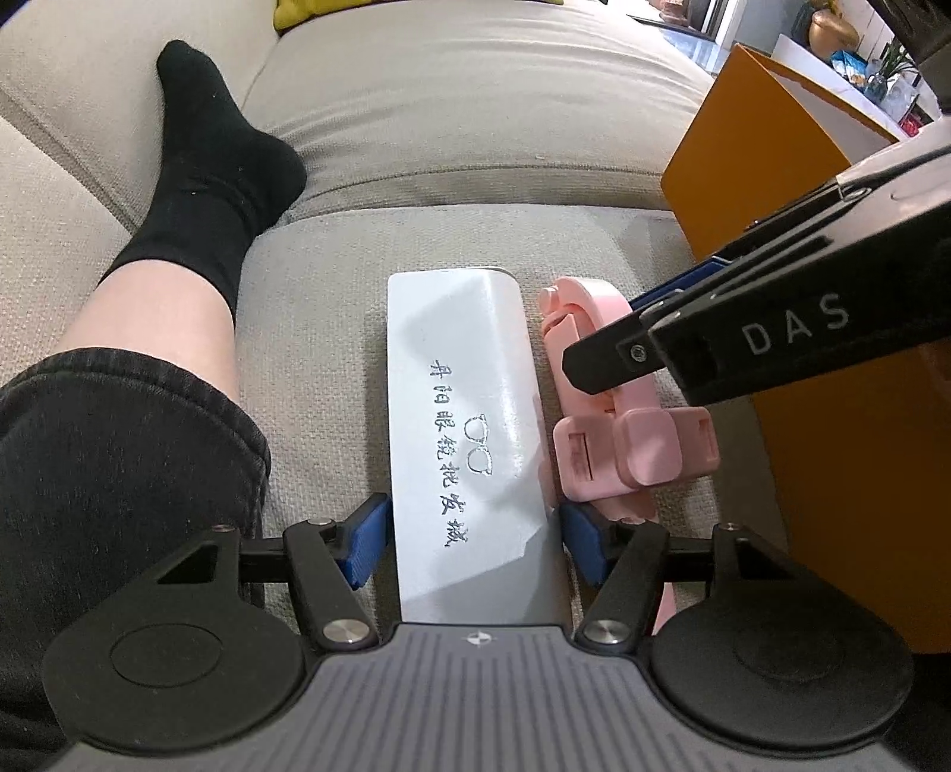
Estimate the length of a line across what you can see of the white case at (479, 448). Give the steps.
Real size ~ 5.1 cm
Endpoints: (390, 455), (547, 444)
Size in pixels = sqrt((547 - 390)**2 + (455 - 444)**2) = 157 px
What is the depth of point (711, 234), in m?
0.204
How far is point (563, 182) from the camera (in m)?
0.269
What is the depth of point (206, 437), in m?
0.110
